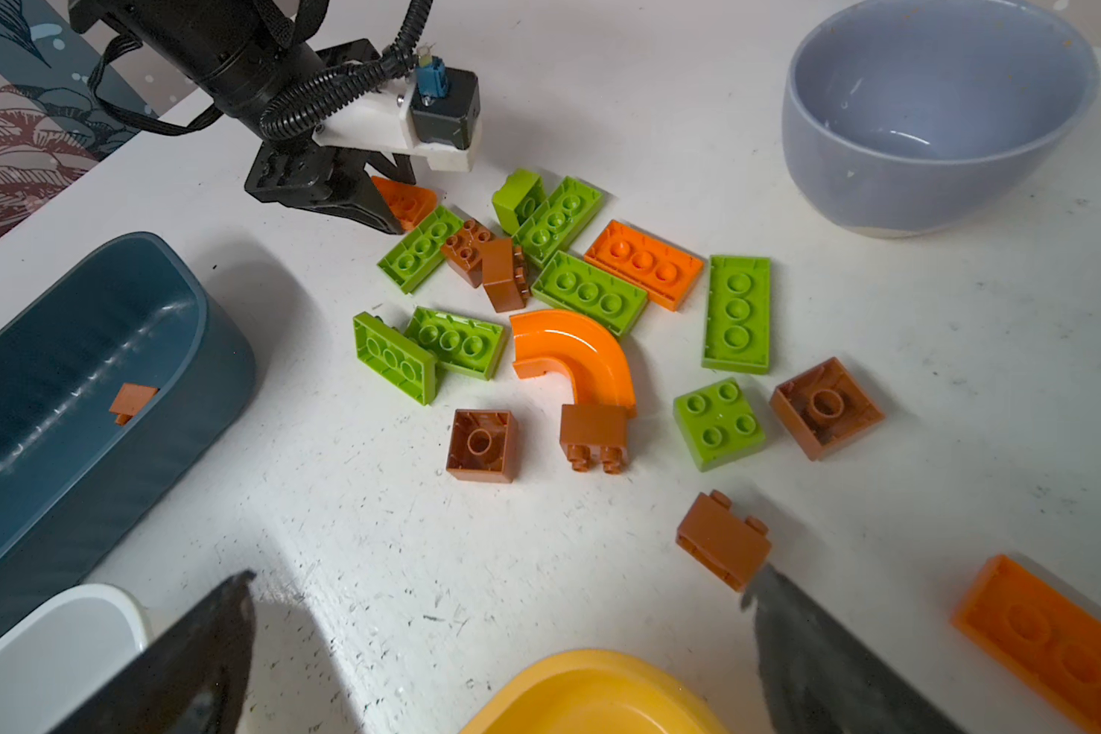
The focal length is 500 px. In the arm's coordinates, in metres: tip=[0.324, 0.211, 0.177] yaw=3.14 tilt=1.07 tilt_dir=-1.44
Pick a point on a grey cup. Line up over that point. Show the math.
Grey cup: at (938, 104)
Spot straight below the gripper: (593, 640)
Offset right in the image ≈ 0.222 m
Offset up in the image ≈ 0.231 m
Image right, in the arm's axes = (cos(yaw), sin(yaw)) = (cos(3.14), sin(3.14)) = (-1.000, 0.002)
Image up, in the arm's axes = (-sin(yaw), cos(yaw)) = (-0.002, -1.000)
Move = offset right · image right + offset up · image up = 0.222 · (-1.000, 0.002) + 0.231 · (-0.002, -1.000) = (-0.222, -0.231) m
New position = tip + move = (0.324, 0.211) + (-0.222, -0.231) = (0.102, -0.020) m
Length of the move = √((-0.222)² + (-0.231)²) = 0.320 m
Already lined up (within 0.02 m)? 0.320 ≥ 0.02, so no
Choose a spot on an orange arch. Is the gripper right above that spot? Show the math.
Orange arch: at (573, 361)
Spot straight below the gripper: (593, 640)
Offset right in the image ≈ 0.004 m
Offset up in the image ≈ 0.125 m
Image right, in the arm's axes = (cos(yaw), sin(yaw)) = (cos(3.14), sin(3.14)) = (-1.000, 0.002)
Image up, in the arm's axes = (-sin(yaw), cos(yaw)) = (-0.002, -1.000)
Move = offset right · image right + offset up · image up = 0.004 · (-1.000, 0.002) + 0.125 · (-0.002, -1.000) = (-0.004, -0.125) m
New position = tip + move = (0.324, 0.211) + (-0.004, -0.125) = (0.320, 0.086) m
Length of the move = √((-0.004)² + (-0.125)²) = 0.125 m
Lined up (within 0.02 m)? 0.125 ≥ 0.02, so no
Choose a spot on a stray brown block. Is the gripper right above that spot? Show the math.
Stray brown block: at (721, 538)
Spot straight below the gripper: (593, 640)
Offset right in the image ≈ 0.059 m
Offset up in the image ≈ 0.031 m
Image right, in the arm's axes = (cos(yaw), sin(yaw)) = (cos(3.14), sin(3.14)) = (-1.000, 0.002)
Image up, in the arm's axes = (-sin(yaw), cos(yaw)) = (-0.002, -1.000)
Move = offset right · image right + offset up · image up = 0.059 · (-1.000, 0.002) + 0.031 · (-0.002, -1.000) = (-0.059, -0.031) m
New position = tip + move = (0.324, 0.211) + (-0.059, -0.031) = (0.265, 0.180) m
Length of the move = √((-0.059)² + (-0.031)²) = 0.067 m
Lined up (within 0.02 m)? 0.067 ≥ 0.02, so no
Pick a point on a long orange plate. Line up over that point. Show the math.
Long orange plate: at (1093, 663)
Spot straight below the gripper: (593, 640)
Offset right in the image ≈ 0.175 m
Offset up in the image ≈ -0.012 m
Image right, in the arm's axes = (cos(yaw), sin(yaw)) = (cos(3.14), sin(3.14)) = (-1.000, 0.002)
Image up, in the arm's axes = (-sin(yaw), cos(yaw)) = (-0.002, -1.000)
Move = offset right · image right + offset up · image up = 0.175 · (-1.000, 0.002) + (-0.012) · (-0.002, -1.000) = (-0.175, 0.012) m
New position = tip + move = (0.324, 0.211) + (-0.175, 0.012) = (0.149, 0.223) m
Length of the move = √((-0.175)² + 0.012²) = 0.175 m
Already lined up (within 0.02 m)? 0.175 ≥ 0.02, so no
